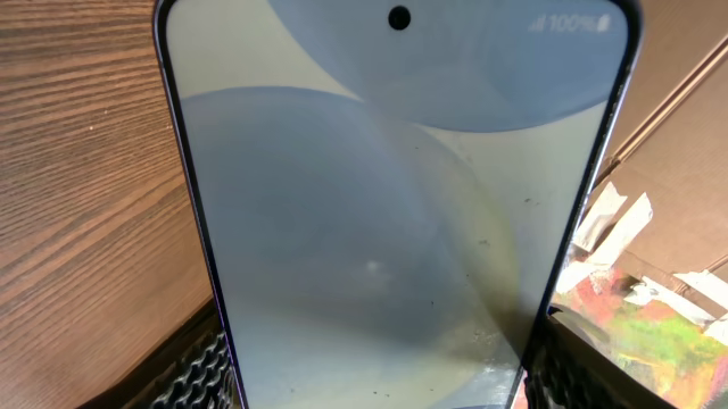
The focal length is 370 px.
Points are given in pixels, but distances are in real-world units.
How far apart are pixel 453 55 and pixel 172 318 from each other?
13.78 inches

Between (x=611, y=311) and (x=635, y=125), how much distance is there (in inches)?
20.23

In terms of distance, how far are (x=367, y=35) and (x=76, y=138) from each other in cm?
15.3

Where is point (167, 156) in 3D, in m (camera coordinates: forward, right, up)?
(0.210, -0.113, 0.028)

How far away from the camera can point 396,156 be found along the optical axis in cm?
7.1

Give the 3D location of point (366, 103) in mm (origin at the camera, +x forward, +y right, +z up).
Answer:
(66, 0, 18)

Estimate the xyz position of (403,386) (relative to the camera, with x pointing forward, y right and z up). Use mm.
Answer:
(100, 10, -50)

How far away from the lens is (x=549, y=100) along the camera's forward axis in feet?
0.21

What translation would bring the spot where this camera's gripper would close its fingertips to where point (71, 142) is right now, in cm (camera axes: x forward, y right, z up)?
(5.8, -12.2, 6.0)

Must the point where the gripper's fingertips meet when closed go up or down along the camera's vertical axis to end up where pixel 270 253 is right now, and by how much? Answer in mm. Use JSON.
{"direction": "up", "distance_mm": 23}

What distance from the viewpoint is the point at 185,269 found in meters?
0.30

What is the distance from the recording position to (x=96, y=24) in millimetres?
136

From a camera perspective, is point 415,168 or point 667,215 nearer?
point 415,168

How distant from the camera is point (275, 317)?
0.09m

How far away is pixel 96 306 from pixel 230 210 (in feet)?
0.69

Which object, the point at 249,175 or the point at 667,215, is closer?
the point at 249,175

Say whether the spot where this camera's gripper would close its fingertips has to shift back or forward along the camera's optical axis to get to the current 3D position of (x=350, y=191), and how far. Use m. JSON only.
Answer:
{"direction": "back", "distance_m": 0.021}

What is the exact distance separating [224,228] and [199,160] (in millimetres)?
16

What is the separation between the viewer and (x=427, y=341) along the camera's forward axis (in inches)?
3.67

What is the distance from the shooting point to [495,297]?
8.7 centimetres

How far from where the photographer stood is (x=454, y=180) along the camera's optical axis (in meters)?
0.07

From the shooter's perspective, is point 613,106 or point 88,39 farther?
point 88,39

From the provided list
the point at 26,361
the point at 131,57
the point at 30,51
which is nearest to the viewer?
the point at 30,51

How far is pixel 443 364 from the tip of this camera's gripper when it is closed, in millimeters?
23

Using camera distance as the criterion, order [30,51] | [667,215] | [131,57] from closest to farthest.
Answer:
1. [30,51]
2. [131,57]
3. [667,215]

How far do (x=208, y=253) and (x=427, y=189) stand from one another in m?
0.05

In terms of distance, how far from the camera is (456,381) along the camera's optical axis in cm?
10.0
